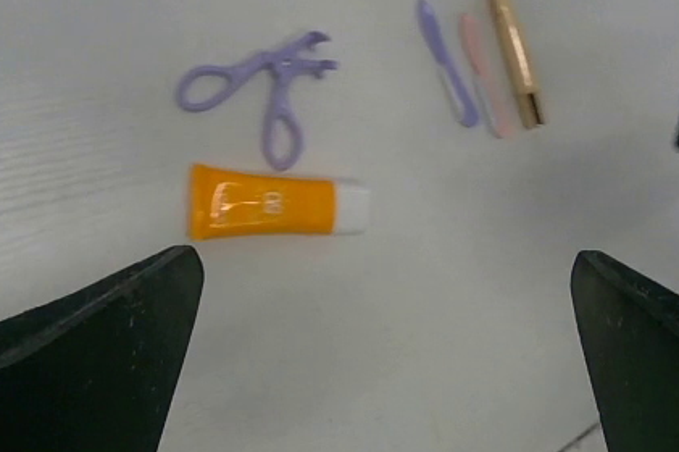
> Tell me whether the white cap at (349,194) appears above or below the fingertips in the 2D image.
above
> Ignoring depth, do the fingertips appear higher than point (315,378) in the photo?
yes
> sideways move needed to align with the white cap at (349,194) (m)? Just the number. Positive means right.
-0.036
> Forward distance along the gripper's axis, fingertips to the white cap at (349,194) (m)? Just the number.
0.180
